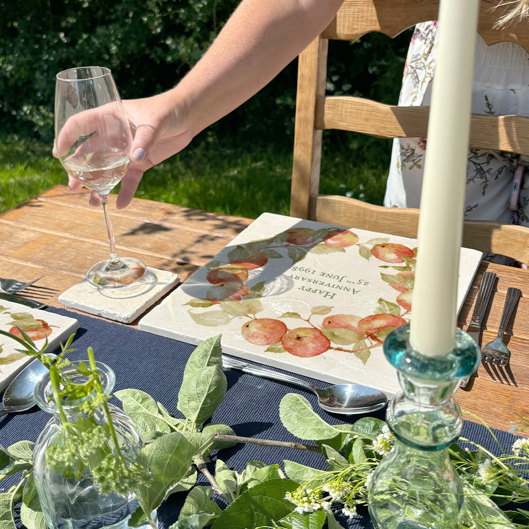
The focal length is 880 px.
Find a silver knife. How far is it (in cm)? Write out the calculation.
Position in the image: (480, 312)
Edges: (463, 387), (489, 272)
Apparent span = sqrt((489 - 463)**2 + (387 - 272)**2) = 118 px
Actual span ~ 12.5 cm
Distance = focal length * actual span / apparent span = 880 * 12.5 / 118 = 93.2 cm
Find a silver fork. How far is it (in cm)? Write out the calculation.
Position in the image: (497, 344)
Edges: (492, 363), (514, 288)
Apparent span = sqrt((514 - 492)**2 + (363 - 288)**2) = 78 px
Actual span ~ 7.7 cm
Distance = focal length * actual span / apparent span = 880 * 7.7 / 78 = 86.9 cm
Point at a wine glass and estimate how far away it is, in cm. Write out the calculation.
Position in the image: (96, 152)
Edges: (80, 67), (118, 285)
Apparent span = sqrt((118 - 80)**2 + (285 - 67)**2) = 221 px
Actual span ~ 23.4 cm
Distance = focal length * actual span / apparent span = 880 * 23.4 / 221 = 93.2 cm
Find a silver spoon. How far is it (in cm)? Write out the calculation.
Position in the image: (325, 396)
Edges: (222, 361), (382, 407)
Apparent span = sqrt((382 - 222)**2 + (407 - 361)**2) = 166 px
Actual span ~ 15.1 cm
Distance = focal length * actual span / apparent span = 880 * 15.1 / 166 = 80.0 cm
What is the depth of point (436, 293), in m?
0.524
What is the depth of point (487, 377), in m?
0.844
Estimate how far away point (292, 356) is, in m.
0.860
